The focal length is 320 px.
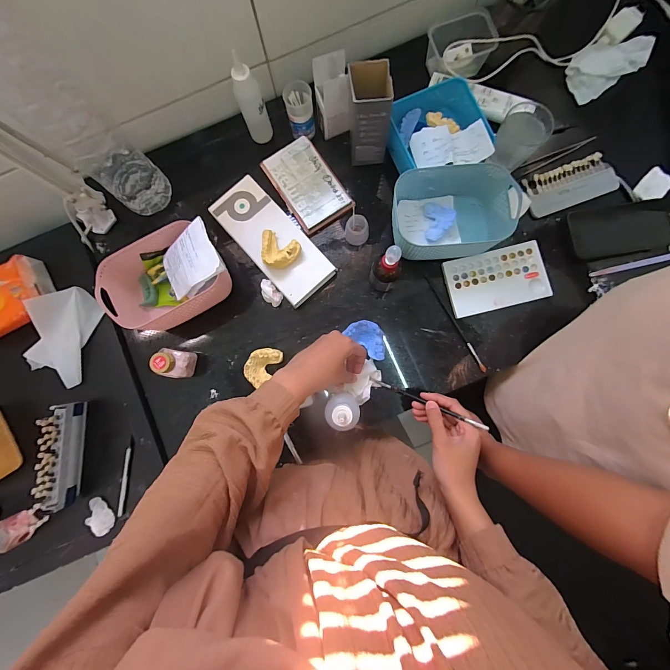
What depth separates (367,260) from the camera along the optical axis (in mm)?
532

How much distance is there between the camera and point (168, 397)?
0.53 metres

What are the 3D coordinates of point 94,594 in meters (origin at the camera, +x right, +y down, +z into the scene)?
(-0.158, 0.170, 0.207)

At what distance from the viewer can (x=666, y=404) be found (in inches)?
11.58

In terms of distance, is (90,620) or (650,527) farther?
(650,527)

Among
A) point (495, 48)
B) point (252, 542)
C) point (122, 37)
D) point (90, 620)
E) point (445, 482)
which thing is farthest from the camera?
point (495, 48)

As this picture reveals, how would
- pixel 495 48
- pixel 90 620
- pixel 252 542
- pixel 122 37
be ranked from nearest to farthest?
pixel 90 620 → pixel 252 542 → pixel 122 37 → pixel 495 48

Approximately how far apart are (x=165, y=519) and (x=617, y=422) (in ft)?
1.51

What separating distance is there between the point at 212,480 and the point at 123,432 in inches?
18.10

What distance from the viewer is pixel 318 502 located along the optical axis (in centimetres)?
36.6

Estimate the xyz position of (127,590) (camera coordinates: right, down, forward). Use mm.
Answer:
(-148, 183, 226)

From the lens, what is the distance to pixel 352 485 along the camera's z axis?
392 mm

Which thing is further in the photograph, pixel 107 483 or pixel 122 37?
pixel 107 483

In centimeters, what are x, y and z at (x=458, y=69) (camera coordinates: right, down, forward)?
(23.4, -50.2, 59.7)

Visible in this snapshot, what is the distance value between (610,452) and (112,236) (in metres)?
0.81

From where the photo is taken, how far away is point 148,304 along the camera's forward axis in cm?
52.7

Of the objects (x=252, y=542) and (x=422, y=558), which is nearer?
(x=422, y=558)

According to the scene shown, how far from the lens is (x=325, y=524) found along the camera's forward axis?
0.34 m

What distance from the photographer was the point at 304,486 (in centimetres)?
39.7

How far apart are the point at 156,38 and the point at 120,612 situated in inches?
30.44

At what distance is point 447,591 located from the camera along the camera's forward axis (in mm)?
207

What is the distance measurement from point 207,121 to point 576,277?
0.72m

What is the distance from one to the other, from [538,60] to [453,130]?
0.944ft
